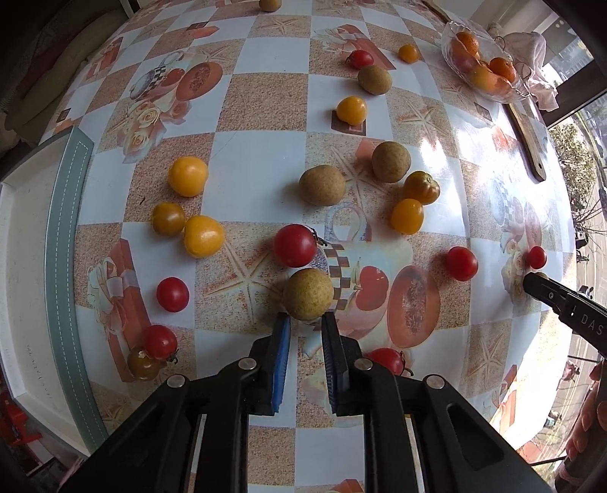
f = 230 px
Q: Is the separation between the brown fruit at (308,292) and the camera under 200 mm? (yes/no)
A: Yes.
Q: farther from camera: the spot at (308,102) or the red tomato at (295,245)? Reply in plain English.
A: Checking the spot at (308,102) against the red tomato at (295,245), the farther from the camera turns out to be the spot at (308,102).
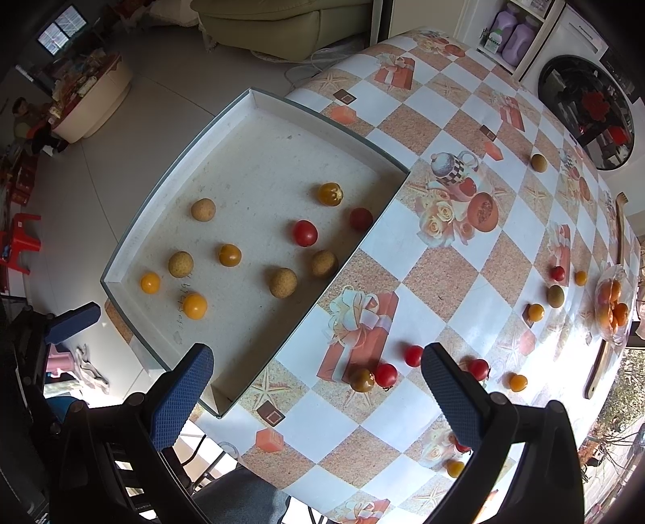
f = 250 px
Q: Is the separation between the table at (435,246) and the camera under 100 mm? (yes/no)
A: No.
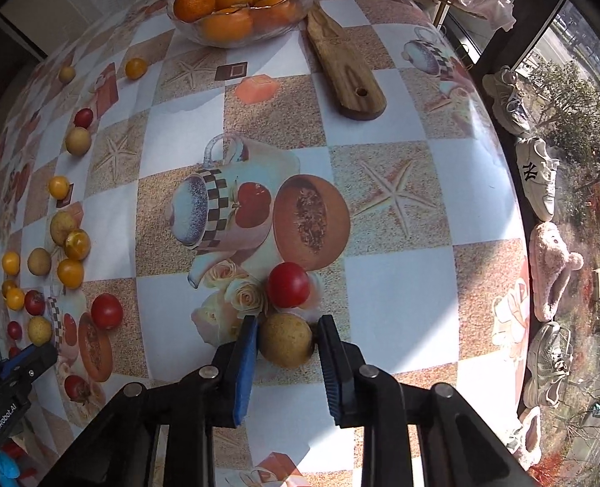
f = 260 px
Q: Is the separation between the spot at (414,256) and the camera under 70 mm? (yes/no)
A: No.
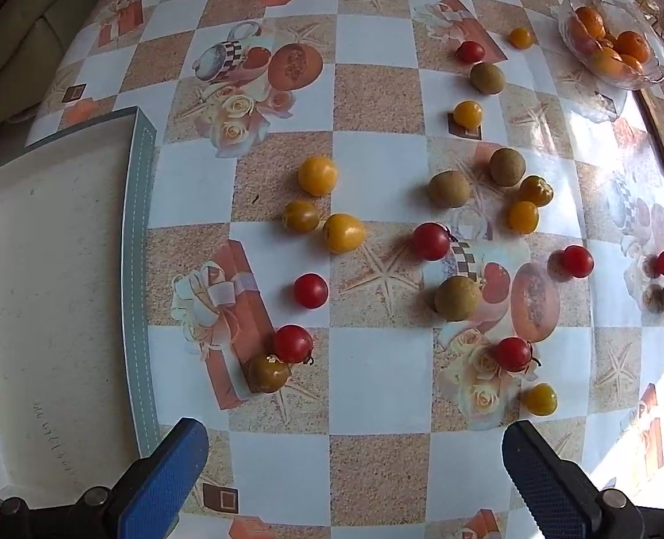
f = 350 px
Q: Is the separation between the spot at (455,351) and the camera under 400 mm? (yes/no)
A: Yes.
